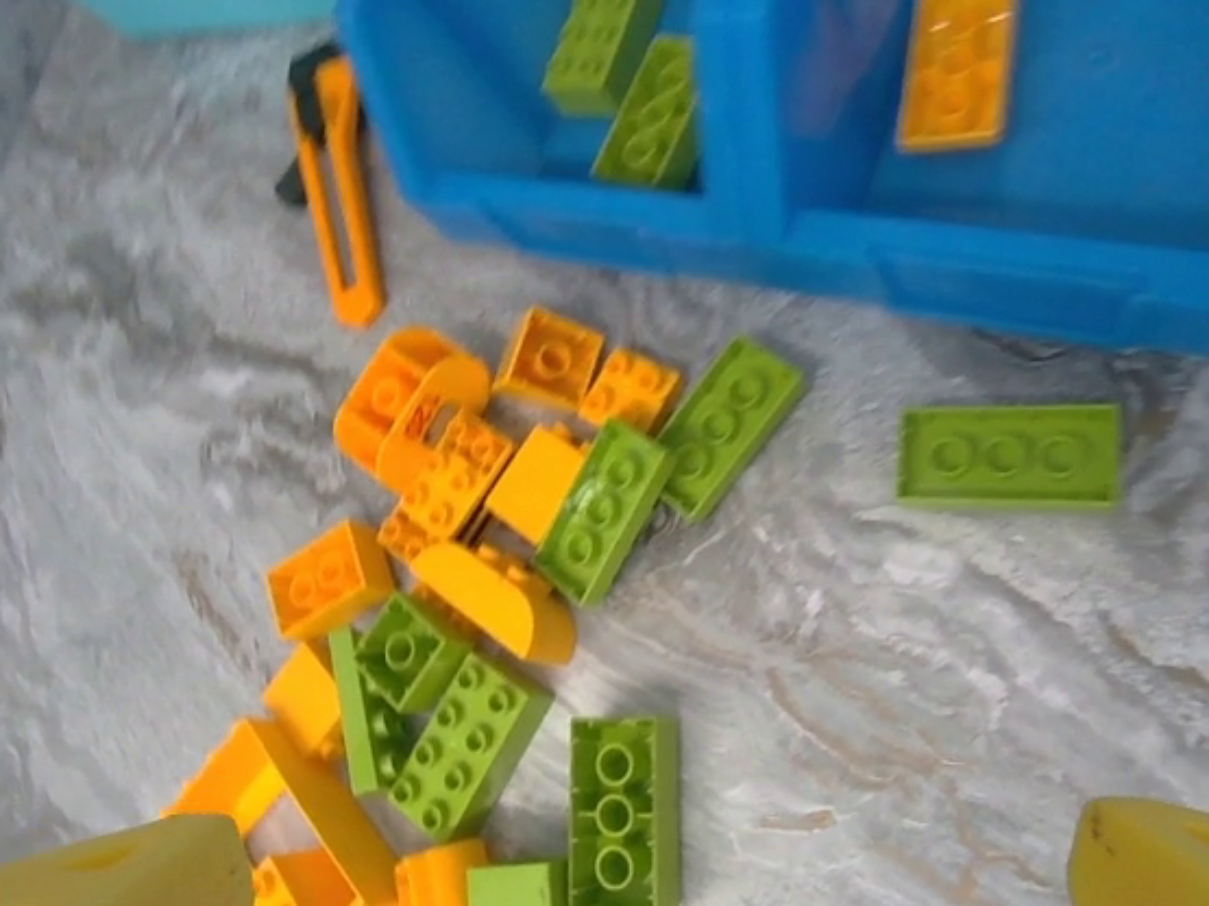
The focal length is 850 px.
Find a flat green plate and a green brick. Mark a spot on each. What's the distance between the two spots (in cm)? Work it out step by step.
Flat green plate: at (1011, 456), depth ≈ 26.5 cm
Green brick: at (621, 817), depth ≈ 28.3 cm
Gap in the image plane ≈ 17.1 cm
Depth gap = 28.3 − 26.5 = 1.8 cm
Straight-line distance = √(gap in the image plane² + depth gap²) = √(17.1² + 1.8²) = 17.2 cm
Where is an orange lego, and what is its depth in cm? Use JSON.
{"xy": [957, 66], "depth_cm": 28.7}
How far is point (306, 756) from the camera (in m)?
0.343
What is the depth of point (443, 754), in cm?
31.2
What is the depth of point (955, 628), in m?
0.270
